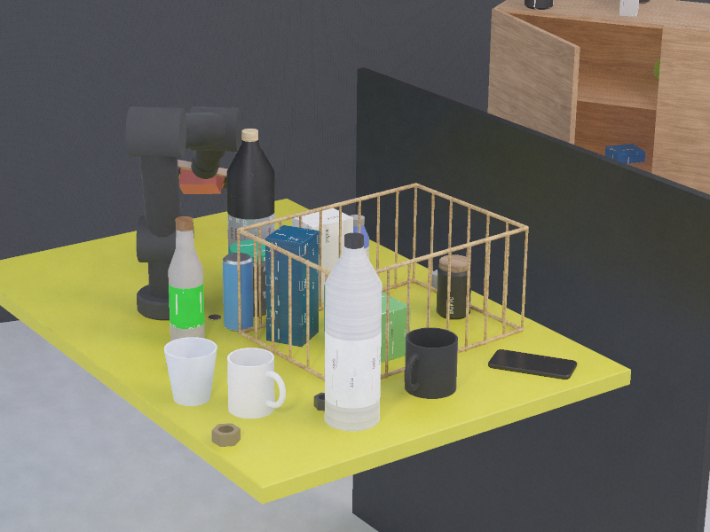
<question>Less than 200 cm between the lens and pixel x=183, y=269? Write 1 for yes and 0 for no.</question>
<answer>0</answer>
<question>Checking: how far is the mug @ x=253, y=383 from the phone @ x=532, y=364?</question>
<answer>51 cm</answer>
<question>For this image, determine the depth of the bottle @ x=185, y=285.</question>
<answer>294 cm</answer>
<question>In terms of depth, which comes first from the camera: pixel x=656, y=479 or the mug @ x=253, y=383?</question>
<answer>the mug @ x=253, y=383</answer>
<question>distance camera the phone @ x=532, y=364</question>
<answer>292 cm</answer>
<question>From where this photo was taken, how far away is the box @ x=309, y=252?</question>
<answer>296 cm</answer>
